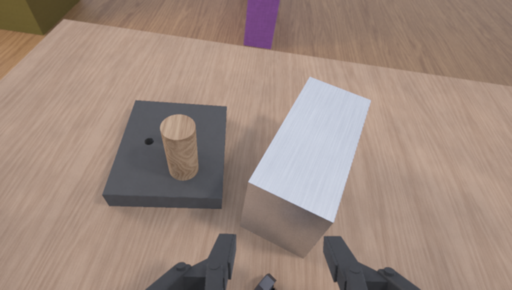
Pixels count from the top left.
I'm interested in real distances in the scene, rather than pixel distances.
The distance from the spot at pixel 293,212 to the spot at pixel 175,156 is 9.7 centimetres.
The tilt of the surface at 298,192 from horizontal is 0°.
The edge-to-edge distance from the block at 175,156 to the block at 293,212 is 2.1 centimetres.
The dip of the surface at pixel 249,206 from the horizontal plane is 90°.
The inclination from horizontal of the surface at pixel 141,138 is 1°.
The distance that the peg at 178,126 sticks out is 5.5 centimetres.
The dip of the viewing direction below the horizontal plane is 51°.
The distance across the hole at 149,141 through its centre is 0.9 centimetres.
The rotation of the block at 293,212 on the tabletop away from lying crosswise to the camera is 65°.
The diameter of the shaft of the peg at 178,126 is 2.5 centimetres.
